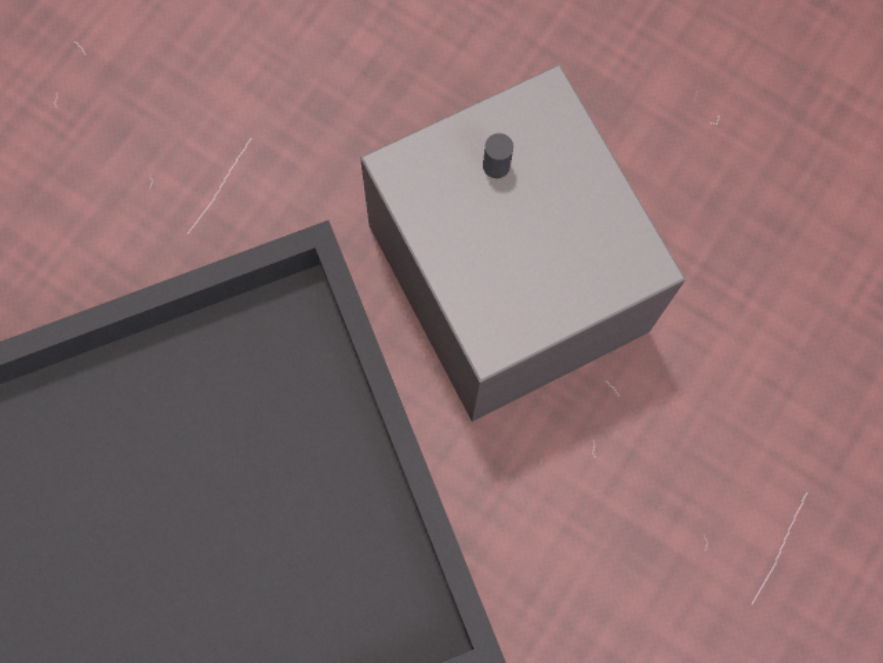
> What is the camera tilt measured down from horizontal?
75°.
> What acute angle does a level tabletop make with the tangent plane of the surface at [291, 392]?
0°.
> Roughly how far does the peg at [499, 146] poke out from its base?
0.012 meters.
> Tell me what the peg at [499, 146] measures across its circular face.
0.007 meters.
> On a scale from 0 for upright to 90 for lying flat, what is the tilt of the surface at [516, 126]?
90°.
